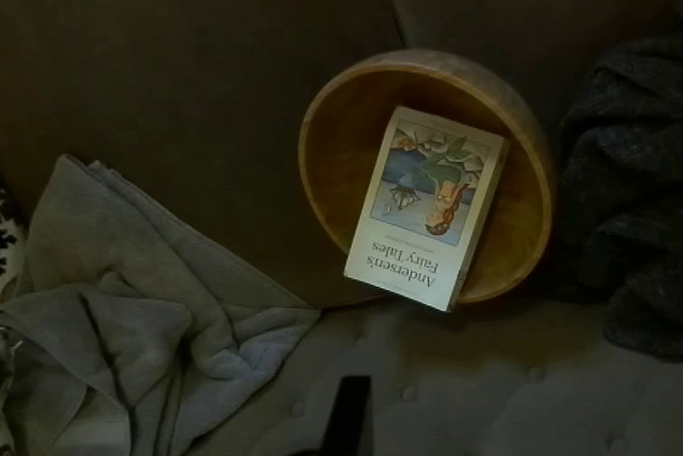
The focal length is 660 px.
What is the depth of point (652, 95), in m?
0.59
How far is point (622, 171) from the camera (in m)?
0.63
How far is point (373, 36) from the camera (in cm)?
74.1
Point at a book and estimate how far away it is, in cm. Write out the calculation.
Location: (427, 202)
Edge pixels: (396, 293), (453, 121)
Apparent span = √((453 - 396)² + (293 - 121)²) = 181 px
Physical span ≈ 19.1 cm
Depth = focal length × physical span / apparent span = 660 × 19.1 / 181 = 69.6 cm
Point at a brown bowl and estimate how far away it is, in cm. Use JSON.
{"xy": [341, 148], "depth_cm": 72.3}
